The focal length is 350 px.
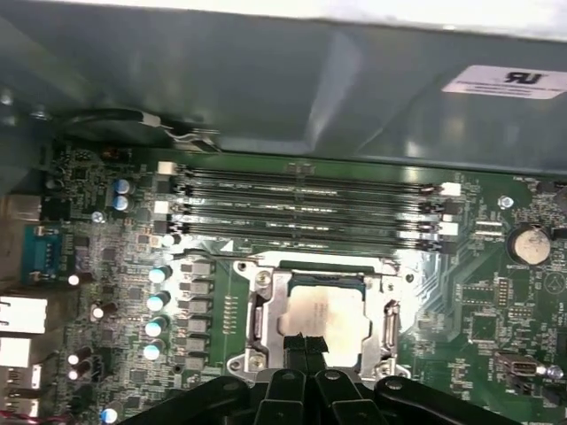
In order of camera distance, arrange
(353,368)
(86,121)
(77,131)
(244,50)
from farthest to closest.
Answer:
1. (353,368)
2. (77,131)
3. (86,121)
4. (244,50)

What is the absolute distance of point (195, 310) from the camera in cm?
19.3

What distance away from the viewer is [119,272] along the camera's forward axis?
0.652ft

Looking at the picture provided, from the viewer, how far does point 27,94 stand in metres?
0.13

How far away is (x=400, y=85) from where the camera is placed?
9.7 cm

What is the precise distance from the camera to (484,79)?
89 mm

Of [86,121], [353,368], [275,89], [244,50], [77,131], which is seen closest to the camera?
[244,50]

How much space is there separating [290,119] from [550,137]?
0.335 feet

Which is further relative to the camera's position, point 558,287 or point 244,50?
point 558,287

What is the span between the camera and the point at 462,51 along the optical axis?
0.08 m

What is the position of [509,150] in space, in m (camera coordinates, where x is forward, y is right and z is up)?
(0.160, 0.104, 0.030)

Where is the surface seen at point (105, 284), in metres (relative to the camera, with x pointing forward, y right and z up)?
(0.199, -0.101, -0.039)

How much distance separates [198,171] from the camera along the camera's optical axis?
0.647 feet

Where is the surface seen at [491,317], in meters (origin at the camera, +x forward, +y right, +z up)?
(0.202, 0.121, -0.058)

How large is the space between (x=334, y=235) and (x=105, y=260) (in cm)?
13.1

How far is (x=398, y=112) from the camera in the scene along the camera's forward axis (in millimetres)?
120

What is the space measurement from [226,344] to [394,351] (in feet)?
0.31

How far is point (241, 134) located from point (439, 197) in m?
0.11

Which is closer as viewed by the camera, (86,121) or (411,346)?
(86,121)

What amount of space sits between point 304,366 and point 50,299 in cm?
13.1

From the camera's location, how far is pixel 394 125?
5.31 inches

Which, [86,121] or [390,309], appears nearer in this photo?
[86,121]

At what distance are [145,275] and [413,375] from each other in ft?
0.54
